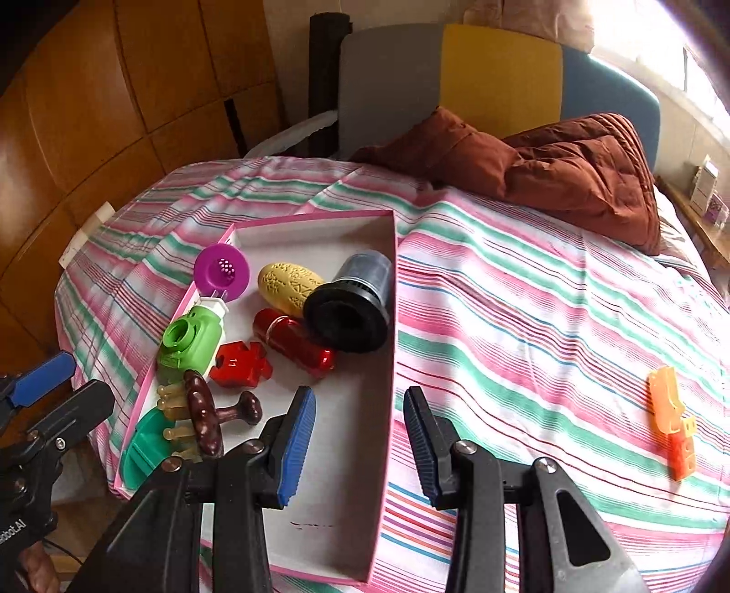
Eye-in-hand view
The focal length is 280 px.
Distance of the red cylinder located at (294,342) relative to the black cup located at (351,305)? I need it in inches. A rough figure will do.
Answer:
2 in.
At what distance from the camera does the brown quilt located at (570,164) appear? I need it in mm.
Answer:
266 mm.
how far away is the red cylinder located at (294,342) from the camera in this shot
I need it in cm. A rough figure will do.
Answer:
19 cm.
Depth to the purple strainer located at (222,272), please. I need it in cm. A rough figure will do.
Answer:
24 cm.
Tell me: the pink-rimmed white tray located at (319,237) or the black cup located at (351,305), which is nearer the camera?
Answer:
The black cup.
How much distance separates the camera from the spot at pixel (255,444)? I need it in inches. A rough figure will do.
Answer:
3 in.
